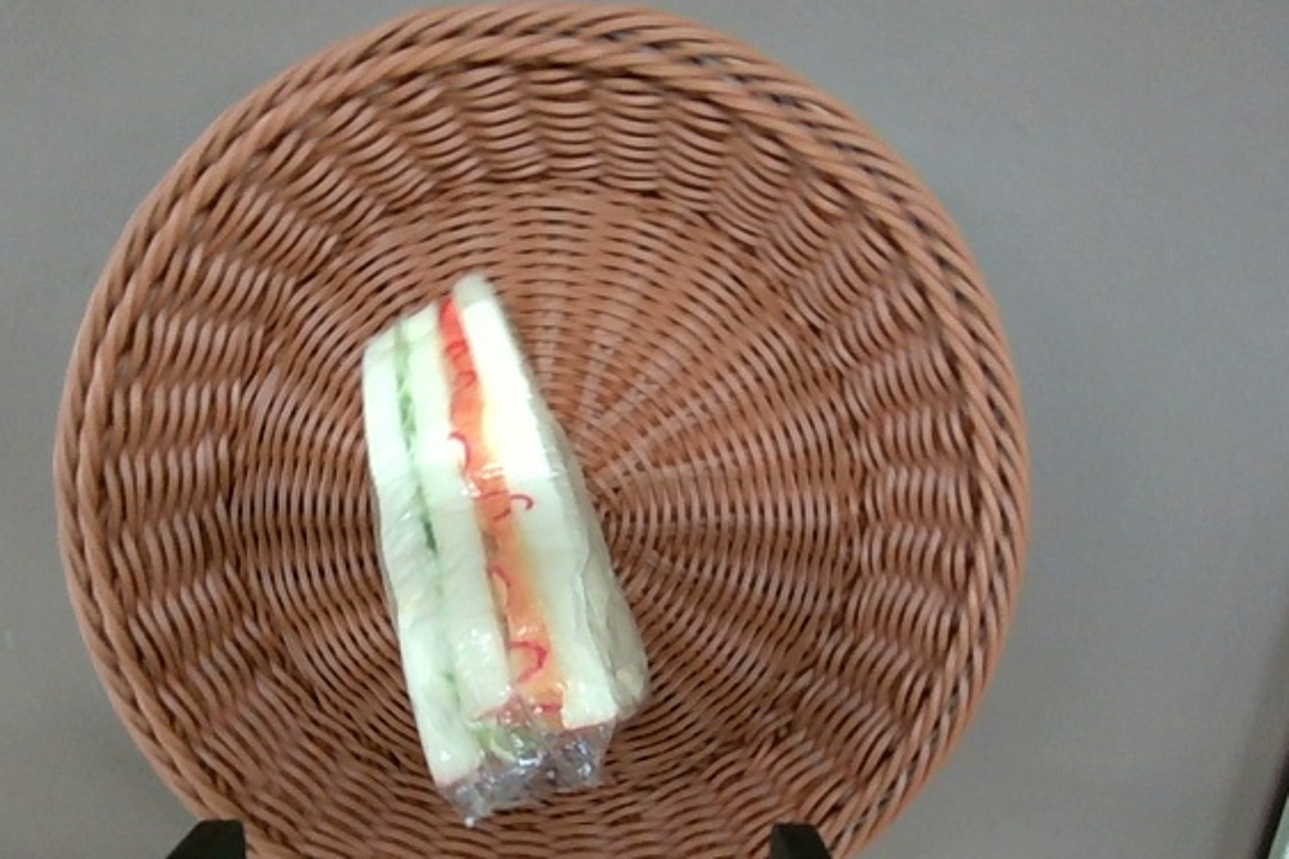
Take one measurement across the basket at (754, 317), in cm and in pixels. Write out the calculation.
True size ~ 28.9 cm
Edges: (58, 484), (1024, 484)
Size in pixels = 1024 - 58 = 966 px
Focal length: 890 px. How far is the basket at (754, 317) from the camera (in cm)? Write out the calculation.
Depth = focal length * true size / size in pixels = 890 * 28.9 / 966 = 26.6 cm
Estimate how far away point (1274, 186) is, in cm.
29.5
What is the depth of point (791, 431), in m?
0.300
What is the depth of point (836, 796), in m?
0.289
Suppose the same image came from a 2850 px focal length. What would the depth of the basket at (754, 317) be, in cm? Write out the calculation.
Depth = focal length * true size / size in pixels = 2850 * 28.9 / 966 = 85.3 cm
